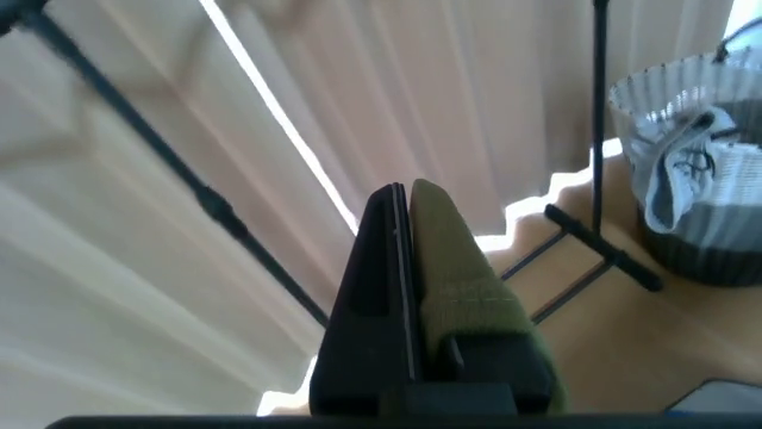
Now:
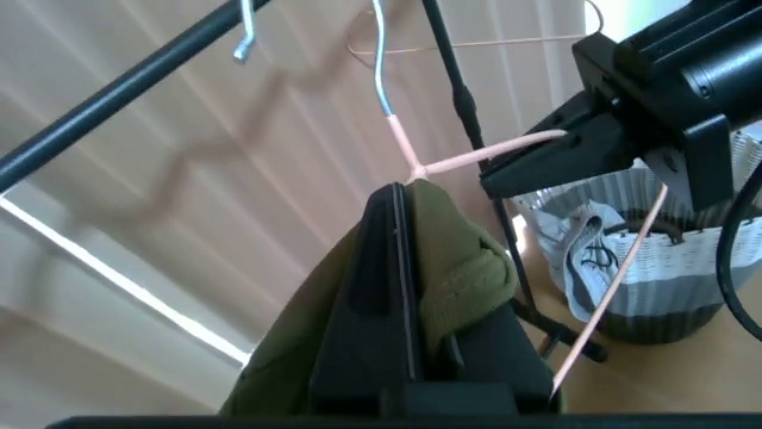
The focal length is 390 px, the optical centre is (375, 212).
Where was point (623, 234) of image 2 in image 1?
[731, 144]
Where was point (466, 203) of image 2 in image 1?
[555, 113]
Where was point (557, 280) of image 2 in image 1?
[639, 189]
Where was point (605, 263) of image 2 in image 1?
[701, 168]
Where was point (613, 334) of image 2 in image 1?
[677, 266]
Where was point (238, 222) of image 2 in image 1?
[351, 53]
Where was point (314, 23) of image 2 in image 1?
out of view
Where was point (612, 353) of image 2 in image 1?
[669, 286]
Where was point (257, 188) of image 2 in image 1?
[372, 28]
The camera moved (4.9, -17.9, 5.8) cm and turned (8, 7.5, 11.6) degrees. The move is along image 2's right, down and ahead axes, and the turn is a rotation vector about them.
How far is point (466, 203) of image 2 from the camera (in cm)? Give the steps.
In image 1: (555, 113)
Lens distortion: small
With the camera's turn undone = (555, 113) rotated by (-8, -7.5, -11.6) degrees = (476, 146)
Disparity in y = 146 - 203 = -57 px
Pixels from centre = 146 - 212 = -66 px
Depth = (focal length · move down - pixels from centre · move ahead) / disparity = (390 · (-17.9) - (-66) · 5.8) / (-57) = (-6981 - (-382.8)) / (-57) = -6598.2 / (-57) = 115.8 cm
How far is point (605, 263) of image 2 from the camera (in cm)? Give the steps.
In image 1: (701, 168)
Lens distortion: small
With the camera's turn undone = (701, 168) rotated by (-8, -7.5, -11.6) degrees = (610, 171)
Disparity in y = 171 - 263 = -92 px
Pixels from centre = 171 - 212 = -41 px
Depth = (focal length · move down - pixels from centre · move ahead) / disparity = (390 · (-17.9) - (-41) · 5.8) / (-92) = (-6981 - (-237.8)) / (-92) = -6743.2 / (-92) = 73.3 cm
